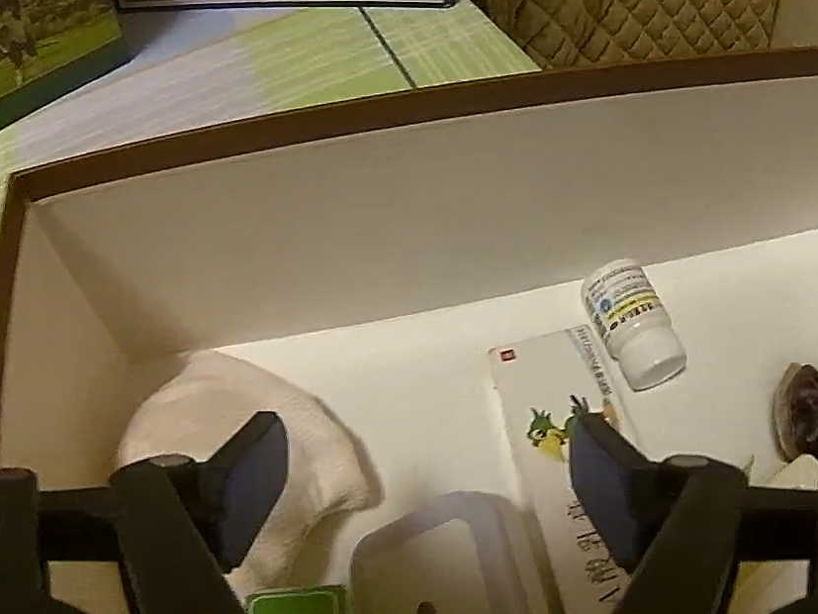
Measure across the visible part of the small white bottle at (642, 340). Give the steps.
Physical size ≈ 5.3 cm
Edges: (601, 267), (666, 381)
Size in the image = √((666 − 601)² + (381 − 267)²) = 131 px
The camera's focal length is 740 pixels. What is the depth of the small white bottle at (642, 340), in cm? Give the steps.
Depth = focal length × physical size ÷ size in the image = 740 × 5.3 ÷ 131 = 29.9 cm
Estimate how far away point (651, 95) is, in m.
0.235
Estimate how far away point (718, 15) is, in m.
0.717
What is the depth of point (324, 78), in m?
0.400
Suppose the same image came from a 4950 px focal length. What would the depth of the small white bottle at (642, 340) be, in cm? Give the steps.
Depth = focal length × physical size ÷ size in the image = 4950 × 5.3 ÷ 131 = 200.3 cm
